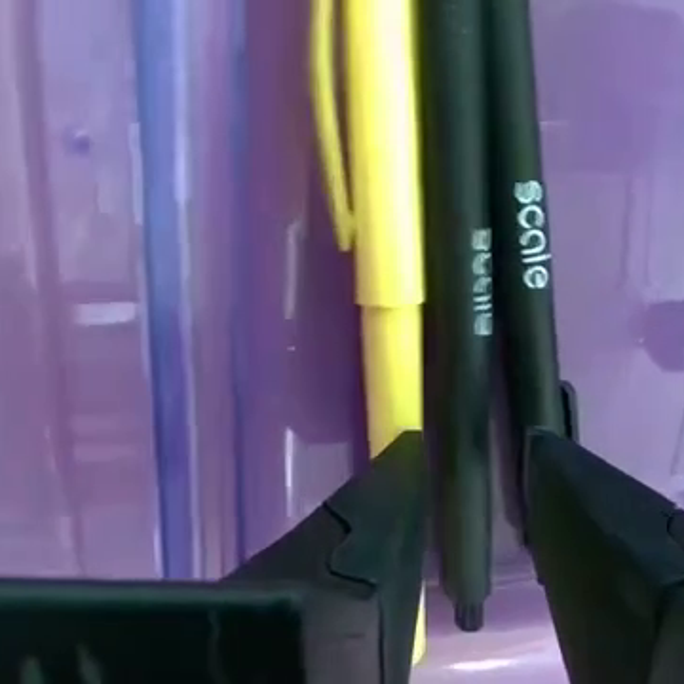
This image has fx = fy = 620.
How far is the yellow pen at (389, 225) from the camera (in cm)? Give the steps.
Real span ≈ 1.4 cm
Opposite edges: (333, 228), (420, 224)
Apparent span = √((420 − 333)² + (228 − 224)²) = 87 px
Depth = focal length × real span / apparent span = 620 × 1.4 / 87 = 10.0 cm
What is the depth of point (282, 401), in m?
0.106
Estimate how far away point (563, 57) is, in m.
0.098
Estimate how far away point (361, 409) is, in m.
0.110
